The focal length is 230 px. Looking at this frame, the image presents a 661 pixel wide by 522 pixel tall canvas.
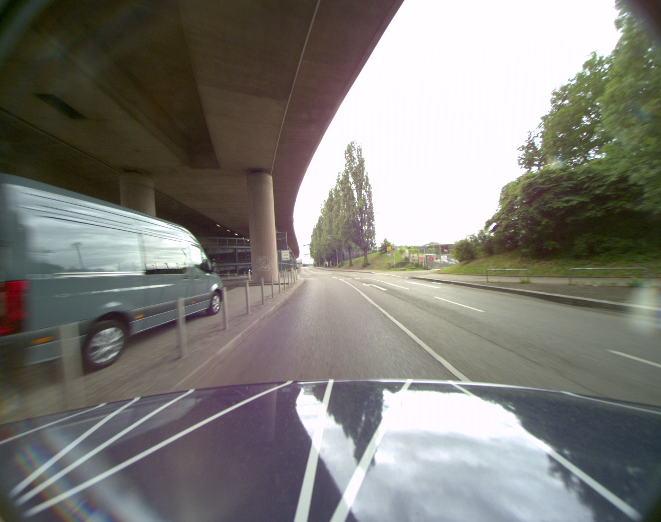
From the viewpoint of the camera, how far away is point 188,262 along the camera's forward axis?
230 inches

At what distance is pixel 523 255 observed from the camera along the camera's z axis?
52.2ft

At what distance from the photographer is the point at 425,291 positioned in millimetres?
12549

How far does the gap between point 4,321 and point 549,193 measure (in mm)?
19567

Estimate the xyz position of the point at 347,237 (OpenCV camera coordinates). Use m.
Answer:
(3.10, -5.06, 45.83)

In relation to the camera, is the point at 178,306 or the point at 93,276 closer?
the point at 93,276

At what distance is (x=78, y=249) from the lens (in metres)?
3.22

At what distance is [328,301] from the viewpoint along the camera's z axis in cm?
1007

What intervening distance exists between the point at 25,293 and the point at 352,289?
43.2ft

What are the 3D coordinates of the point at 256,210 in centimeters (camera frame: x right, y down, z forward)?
(-569, -400, 1765)

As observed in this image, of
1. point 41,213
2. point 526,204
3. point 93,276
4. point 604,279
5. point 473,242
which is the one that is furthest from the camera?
point 473,242

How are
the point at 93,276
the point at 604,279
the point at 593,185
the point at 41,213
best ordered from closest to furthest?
the point at 41,213
the point at 93,276
the point at 604,279
the point at 593,185

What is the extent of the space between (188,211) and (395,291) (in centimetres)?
3823

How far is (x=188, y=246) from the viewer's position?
5984mm

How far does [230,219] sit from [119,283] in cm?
3413

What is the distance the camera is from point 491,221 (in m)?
17.2

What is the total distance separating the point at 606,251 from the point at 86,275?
68.9 ft

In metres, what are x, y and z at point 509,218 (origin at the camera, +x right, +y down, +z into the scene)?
(11.71, -2.98, 15.25)

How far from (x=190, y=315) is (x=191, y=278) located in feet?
3.06

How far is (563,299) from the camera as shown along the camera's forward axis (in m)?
8.02

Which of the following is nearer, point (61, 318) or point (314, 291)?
point (61, 318)

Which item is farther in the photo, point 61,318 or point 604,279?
point 604,279

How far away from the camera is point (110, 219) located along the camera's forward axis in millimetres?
3818
